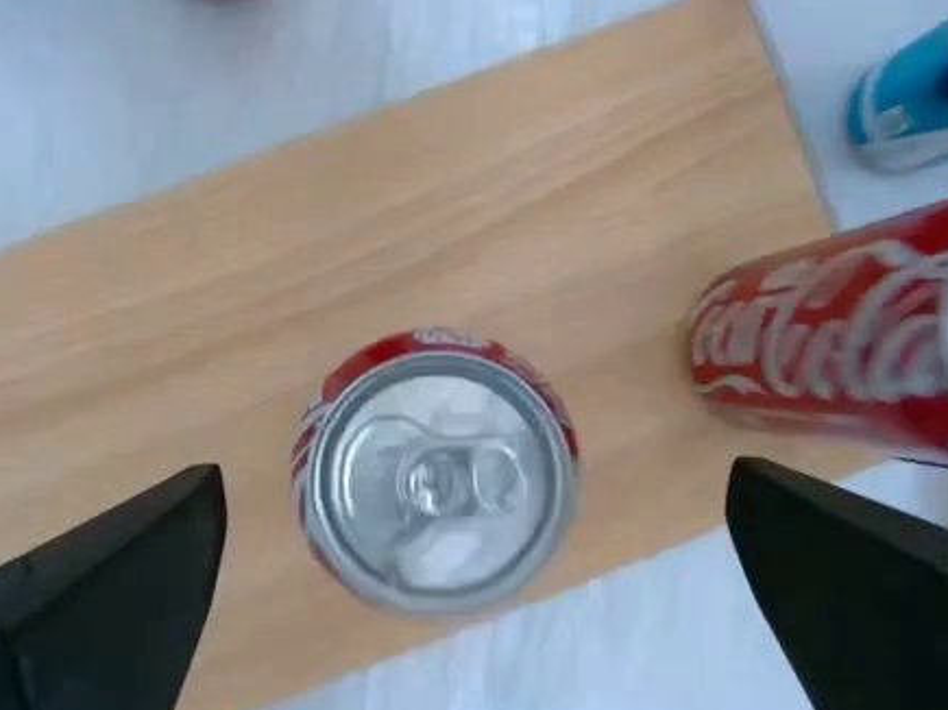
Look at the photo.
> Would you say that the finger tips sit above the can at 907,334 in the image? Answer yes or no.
no
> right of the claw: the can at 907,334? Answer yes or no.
yes
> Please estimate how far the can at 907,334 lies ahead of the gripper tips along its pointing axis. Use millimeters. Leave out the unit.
62
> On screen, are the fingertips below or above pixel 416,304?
below
